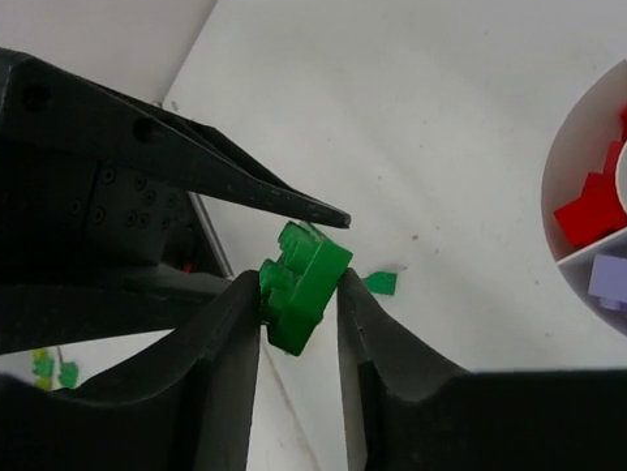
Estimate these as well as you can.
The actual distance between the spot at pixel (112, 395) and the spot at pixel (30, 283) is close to 4 inches.
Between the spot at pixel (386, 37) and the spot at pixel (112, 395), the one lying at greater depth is the spot at pixel (386, 37).
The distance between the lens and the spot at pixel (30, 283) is 6 inches.
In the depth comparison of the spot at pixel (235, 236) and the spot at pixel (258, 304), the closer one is the spot at pixel (258, 304).
